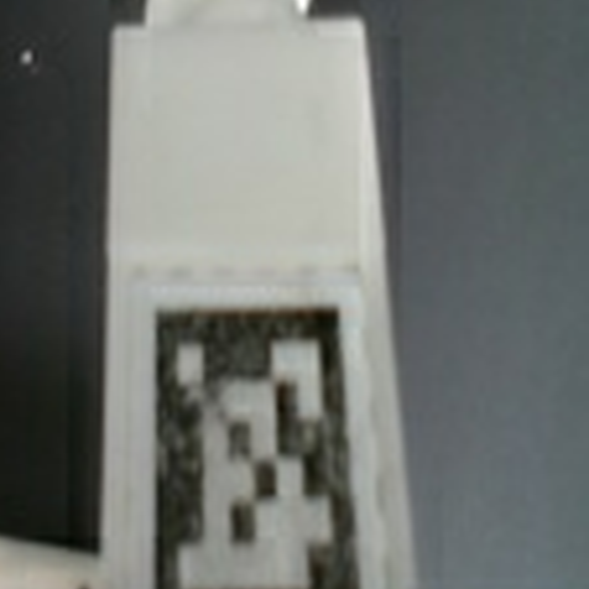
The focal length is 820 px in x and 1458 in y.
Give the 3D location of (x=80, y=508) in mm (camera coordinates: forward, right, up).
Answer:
(205, -54, -31)

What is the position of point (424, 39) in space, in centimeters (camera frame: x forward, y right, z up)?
(22.0, 3.4, 3.8)

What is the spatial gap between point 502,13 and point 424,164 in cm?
3.1

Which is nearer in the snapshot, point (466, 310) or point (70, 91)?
point (70, 91)

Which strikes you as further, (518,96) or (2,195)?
(518,96)

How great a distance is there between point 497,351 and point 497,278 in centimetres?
1.1

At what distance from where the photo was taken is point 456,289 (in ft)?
0.744

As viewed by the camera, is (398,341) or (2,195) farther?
(398,341)

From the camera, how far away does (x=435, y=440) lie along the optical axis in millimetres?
228

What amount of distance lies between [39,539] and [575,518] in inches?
5.71

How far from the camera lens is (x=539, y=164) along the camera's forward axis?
0.755 ft

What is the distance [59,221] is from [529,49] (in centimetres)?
12.6

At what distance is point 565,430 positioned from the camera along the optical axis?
0.775ft

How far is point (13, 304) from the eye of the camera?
0.198 m

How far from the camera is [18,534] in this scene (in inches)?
7.98

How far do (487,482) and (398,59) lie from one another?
0.069 m

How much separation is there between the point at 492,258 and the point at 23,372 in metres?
0.125

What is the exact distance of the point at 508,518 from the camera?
0.767ft

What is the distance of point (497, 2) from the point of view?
0.736ft

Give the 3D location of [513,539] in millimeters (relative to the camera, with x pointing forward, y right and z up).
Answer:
(235, 59, -37)

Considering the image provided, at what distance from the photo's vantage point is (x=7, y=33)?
0.640ft
